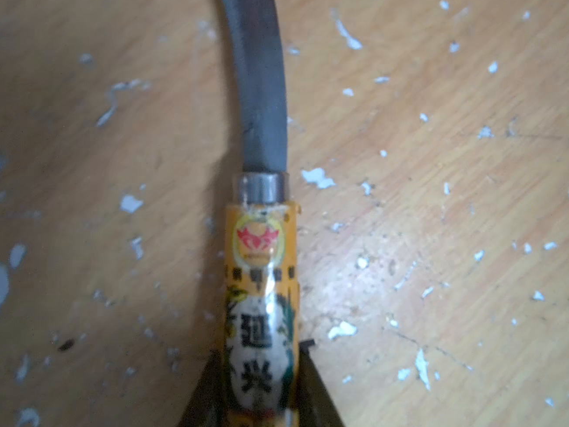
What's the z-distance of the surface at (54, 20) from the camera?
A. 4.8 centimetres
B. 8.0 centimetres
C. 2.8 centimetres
B
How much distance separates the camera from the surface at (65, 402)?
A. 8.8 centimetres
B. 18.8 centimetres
A
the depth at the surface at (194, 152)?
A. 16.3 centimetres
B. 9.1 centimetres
B
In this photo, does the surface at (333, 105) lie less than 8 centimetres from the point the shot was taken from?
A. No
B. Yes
A
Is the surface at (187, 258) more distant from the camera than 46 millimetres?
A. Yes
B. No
A
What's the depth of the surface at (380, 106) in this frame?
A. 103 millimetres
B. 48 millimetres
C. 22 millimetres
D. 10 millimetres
A
